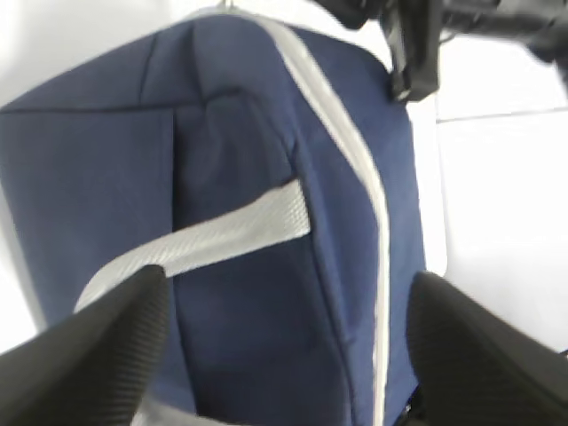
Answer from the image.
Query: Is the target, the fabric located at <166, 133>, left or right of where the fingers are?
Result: left
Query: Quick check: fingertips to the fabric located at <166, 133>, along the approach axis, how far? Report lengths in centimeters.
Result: roughly 9.9 centimeters
